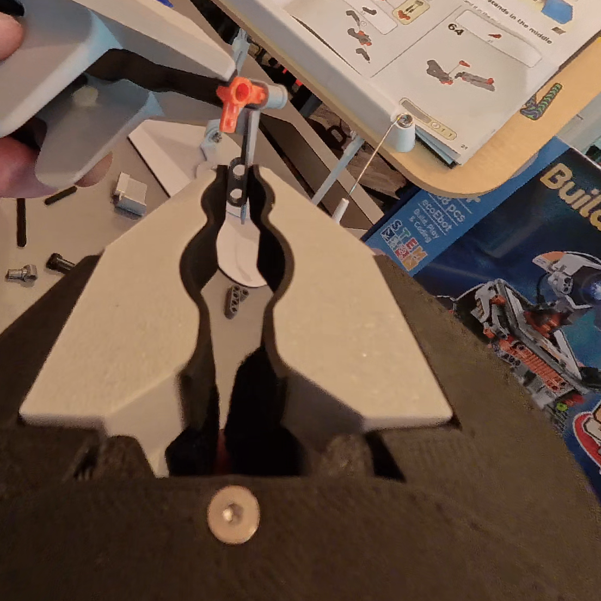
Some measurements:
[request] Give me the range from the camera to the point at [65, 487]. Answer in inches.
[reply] 2 in
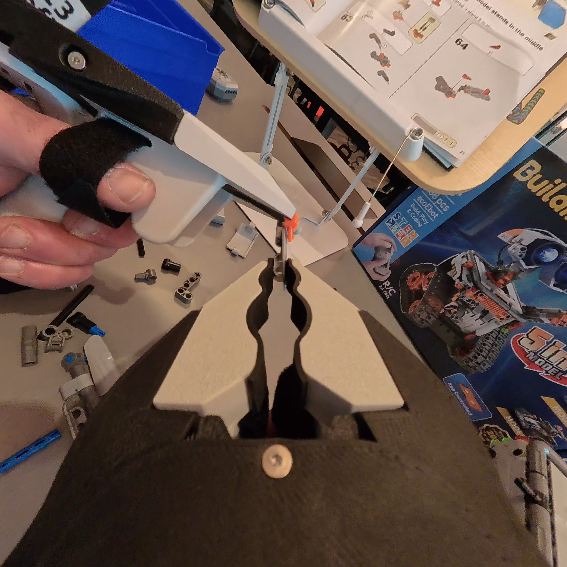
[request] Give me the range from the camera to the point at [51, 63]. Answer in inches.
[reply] 3 in
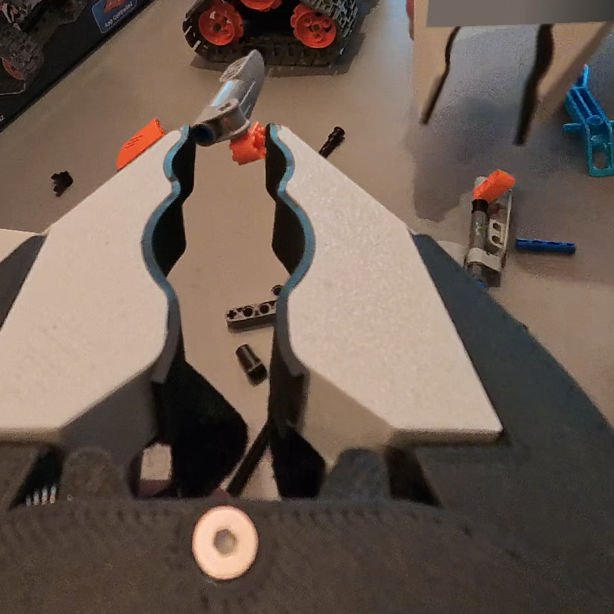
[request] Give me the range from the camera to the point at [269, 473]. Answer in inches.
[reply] 9 in
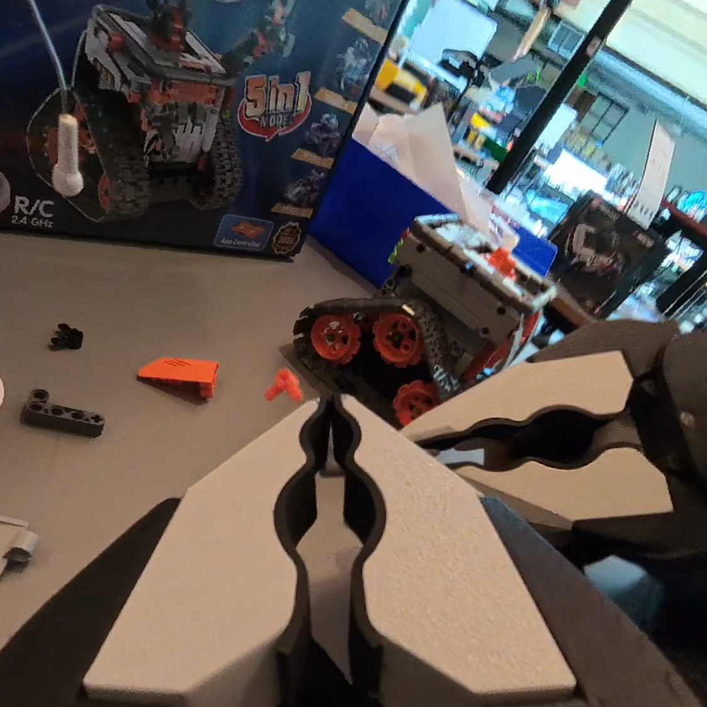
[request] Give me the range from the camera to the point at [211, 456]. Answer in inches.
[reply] 10 in
